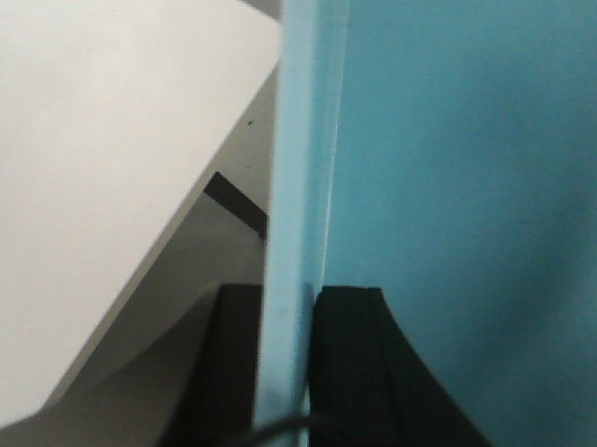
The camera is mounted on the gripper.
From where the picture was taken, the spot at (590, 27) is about 16.2 cm away.
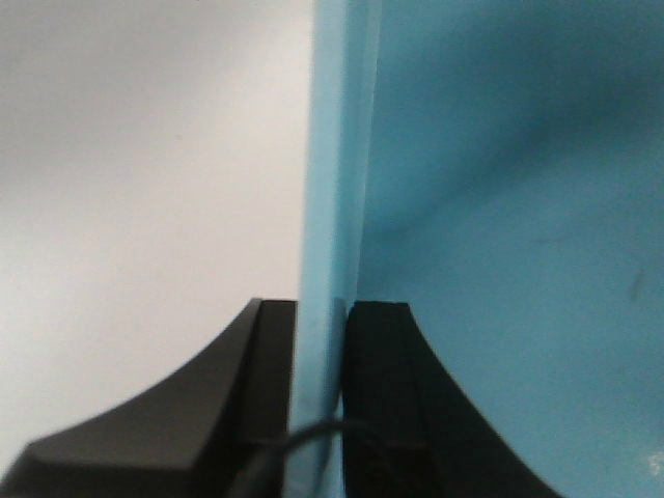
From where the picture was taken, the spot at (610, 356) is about 18.3 cm away.
